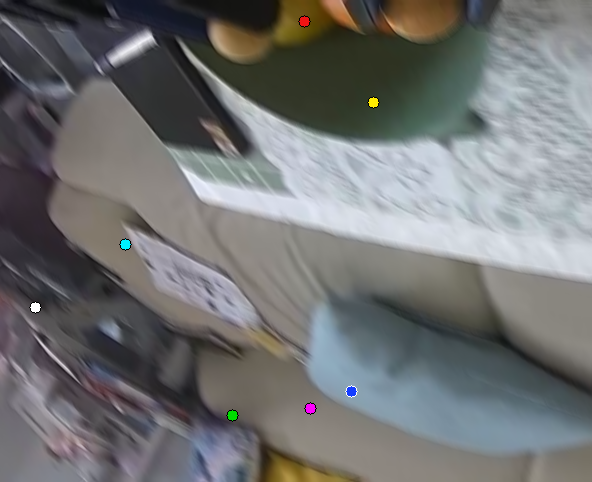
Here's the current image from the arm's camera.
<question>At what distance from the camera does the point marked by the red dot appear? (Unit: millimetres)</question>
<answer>299 millimetres</answer>
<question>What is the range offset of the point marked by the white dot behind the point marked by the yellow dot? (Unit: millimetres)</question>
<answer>1082 millimetres</answer>
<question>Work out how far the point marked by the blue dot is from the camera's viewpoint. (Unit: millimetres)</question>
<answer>849 millimetres</answer>
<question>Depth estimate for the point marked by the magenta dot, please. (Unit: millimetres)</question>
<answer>1434 millimetres</answer>
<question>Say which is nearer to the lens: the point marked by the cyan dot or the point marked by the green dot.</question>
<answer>the point marked by the cyan dot</answer>
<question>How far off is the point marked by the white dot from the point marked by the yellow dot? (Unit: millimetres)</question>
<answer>1330 millimetres</answer>
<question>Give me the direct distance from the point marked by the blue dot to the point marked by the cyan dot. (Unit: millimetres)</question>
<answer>644 millimetres</answer>
